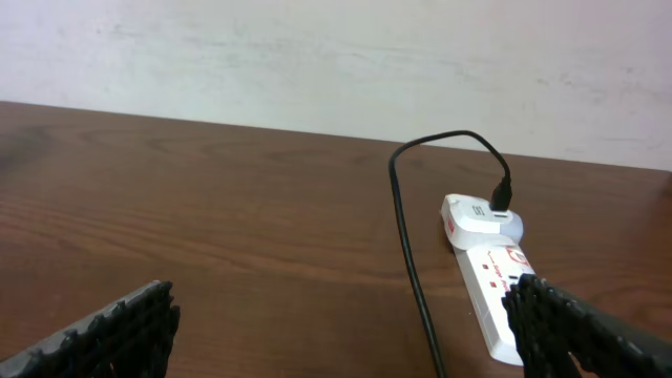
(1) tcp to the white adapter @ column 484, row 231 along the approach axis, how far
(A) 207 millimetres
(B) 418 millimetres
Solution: (A)
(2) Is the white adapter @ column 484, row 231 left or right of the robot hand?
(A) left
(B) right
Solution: (B)
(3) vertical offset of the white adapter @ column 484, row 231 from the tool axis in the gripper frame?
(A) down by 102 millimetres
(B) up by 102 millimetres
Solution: (A)
